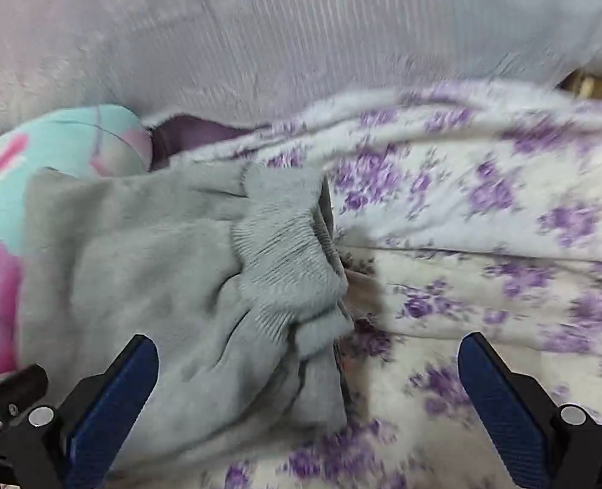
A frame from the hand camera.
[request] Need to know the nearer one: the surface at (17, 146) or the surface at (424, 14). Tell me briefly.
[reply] Pretty sure it's the surface at (424, 14).
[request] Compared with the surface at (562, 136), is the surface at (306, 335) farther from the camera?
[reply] nope
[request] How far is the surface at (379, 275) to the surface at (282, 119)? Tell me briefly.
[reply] Around 20.2 cm.
